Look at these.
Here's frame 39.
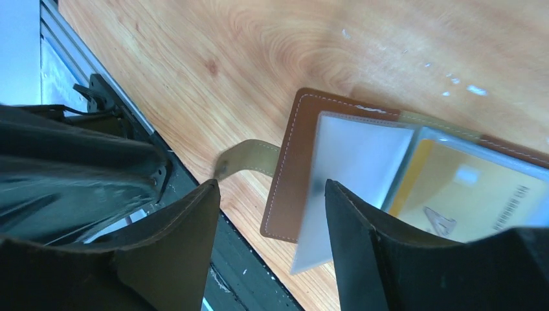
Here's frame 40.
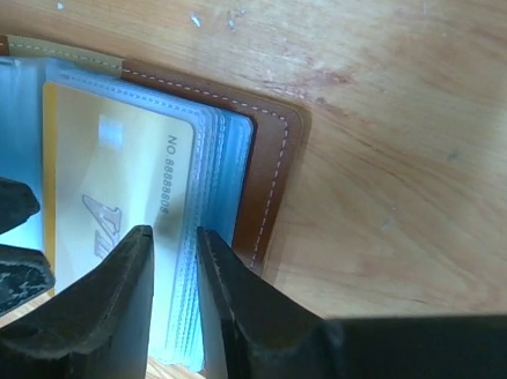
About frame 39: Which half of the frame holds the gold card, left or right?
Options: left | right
right

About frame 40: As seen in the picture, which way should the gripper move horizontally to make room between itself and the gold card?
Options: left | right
right

